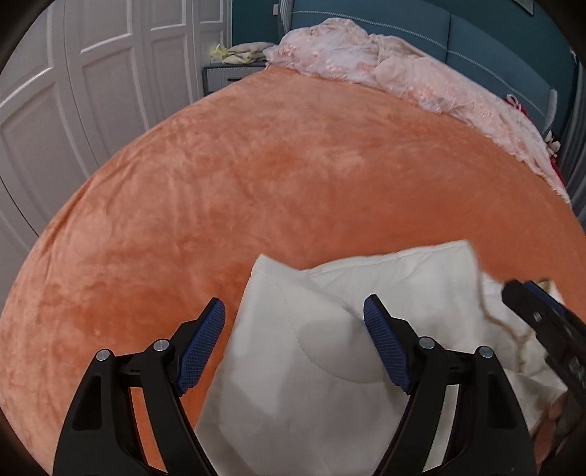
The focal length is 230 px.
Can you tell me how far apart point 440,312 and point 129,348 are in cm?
22.9

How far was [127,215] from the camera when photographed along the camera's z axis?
0.642 ft

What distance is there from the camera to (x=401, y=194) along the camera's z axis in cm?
25.5

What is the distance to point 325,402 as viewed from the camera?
0.095 meters

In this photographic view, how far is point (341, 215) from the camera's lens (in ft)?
0.727

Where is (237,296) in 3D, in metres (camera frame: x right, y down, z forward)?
(-0.041, 0.043, 0.159)

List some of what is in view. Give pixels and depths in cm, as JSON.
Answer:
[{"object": "pale pink fluffy blanket", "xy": [366, 62], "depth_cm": 63.9}, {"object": "orange plush bed cover", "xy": [256, 183], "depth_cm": 24.3}]

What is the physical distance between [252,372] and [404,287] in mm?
114

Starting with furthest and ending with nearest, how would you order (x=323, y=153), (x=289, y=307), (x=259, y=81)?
(x=259, y=81) → (x=323, y=153) → (x=289, y=307)

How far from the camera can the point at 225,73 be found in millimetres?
1040

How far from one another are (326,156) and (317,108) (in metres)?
0.209

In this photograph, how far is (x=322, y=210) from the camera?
224mm

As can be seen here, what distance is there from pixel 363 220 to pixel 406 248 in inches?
2.06

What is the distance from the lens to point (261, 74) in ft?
2.129

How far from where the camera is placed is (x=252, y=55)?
3.095 feet

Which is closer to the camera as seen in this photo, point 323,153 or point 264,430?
point 264,430

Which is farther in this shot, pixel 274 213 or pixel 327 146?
pixel 327 146

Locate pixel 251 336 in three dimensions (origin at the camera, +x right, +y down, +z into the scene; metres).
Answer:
(-0.023, 0.055, 0.115)
